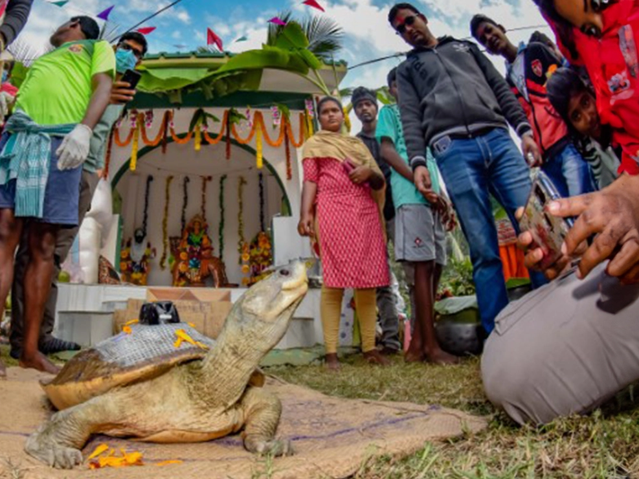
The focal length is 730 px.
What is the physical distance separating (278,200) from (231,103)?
3.32 m

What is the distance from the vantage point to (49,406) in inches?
82.7

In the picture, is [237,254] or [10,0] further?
[237,254]

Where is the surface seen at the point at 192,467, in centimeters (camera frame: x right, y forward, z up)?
(-25, 143, -45)

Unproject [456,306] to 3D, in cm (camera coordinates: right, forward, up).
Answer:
(73, 416, -37)

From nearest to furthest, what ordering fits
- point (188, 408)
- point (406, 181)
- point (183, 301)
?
point (188, 408), point (406, 181), point (183, 301)

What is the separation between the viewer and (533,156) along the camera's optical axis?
10.6ft

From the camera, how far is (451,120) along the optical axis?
3520 millimetres

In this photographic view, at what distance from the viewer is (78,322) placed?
5.34 meters

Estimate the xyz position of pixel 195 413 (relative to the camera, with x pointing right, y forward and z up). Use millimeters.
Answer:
(-297, 1718, -417)

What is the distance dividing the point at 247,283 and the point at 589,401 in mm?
9355

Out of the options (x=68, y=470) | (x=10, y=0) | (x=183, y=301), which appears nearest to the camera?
(x=68, y=470)

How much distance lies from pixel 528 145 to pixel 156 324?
186cm

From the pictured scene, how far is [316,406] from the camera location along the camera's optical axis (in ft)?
7.40

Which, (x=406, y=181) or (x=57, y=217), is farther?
(x=406, y=181)

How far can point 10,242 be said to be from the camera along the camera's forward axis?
9.67 feet

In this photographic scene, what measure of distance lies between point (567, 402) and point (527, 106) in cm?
202

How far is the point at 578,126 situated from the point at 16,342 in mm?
2635

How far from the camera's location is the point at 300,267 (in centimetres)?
166

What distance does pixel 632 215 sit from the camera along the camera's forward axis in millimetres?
1430

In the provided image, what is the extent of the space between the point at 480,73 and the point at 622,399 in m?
2.14

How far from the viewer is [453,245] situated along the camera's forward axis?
1021 centimetres
